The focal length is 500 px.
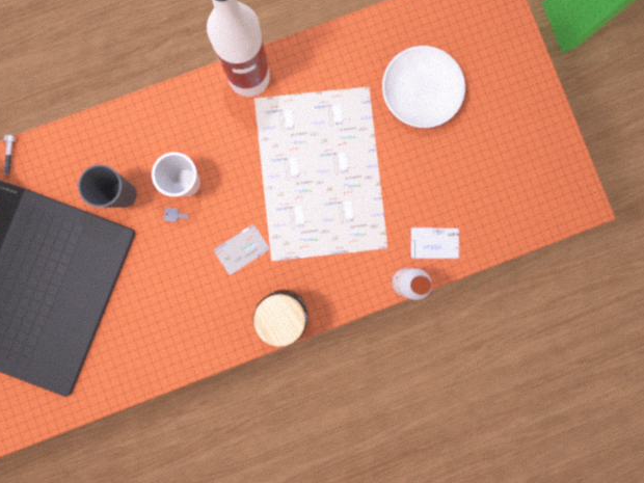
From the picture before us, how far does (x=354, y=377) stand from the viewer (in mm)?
1758

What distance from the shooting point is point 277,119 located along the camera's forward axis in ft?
2.956

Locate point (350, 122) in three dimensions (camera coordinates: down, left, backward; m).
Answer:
(-0.218, -0.052, -0.904)

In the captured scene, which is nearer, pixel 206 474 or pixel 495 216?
pixel 495 216

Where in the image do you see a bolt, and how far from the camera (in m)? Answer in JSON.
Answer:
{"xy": [8, 152], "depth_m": 0.872}

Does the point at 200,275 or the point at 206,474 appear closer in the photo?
the point at 200,275

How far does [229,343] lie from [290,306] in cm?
17.6

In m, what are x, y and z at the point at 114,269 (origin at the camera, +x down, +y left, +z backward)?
(0.049, 0.365, -0.869)

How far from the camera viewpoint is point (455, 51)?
0.916m

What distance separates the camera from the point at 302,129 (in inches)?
35.49

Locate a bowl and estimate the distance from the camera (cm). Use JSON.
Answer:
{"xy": [423, 86], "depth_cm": 90.7}

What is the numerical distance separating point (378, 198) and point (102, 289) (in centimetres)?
51.5

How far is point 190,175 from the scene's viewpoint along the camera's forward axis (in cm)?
88.8

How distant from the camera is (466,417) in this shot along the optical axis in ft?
5.780

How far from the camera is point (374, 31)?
35.96 inches

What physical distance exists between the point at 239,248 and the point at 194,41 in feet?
3.989

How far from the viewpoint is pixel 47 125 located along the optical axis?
0.890 m

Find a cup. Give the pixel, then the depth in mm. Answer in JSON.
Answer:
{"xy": [105, 188], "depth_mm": 863}

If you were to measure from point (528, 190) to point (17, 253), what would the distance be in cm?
91.9
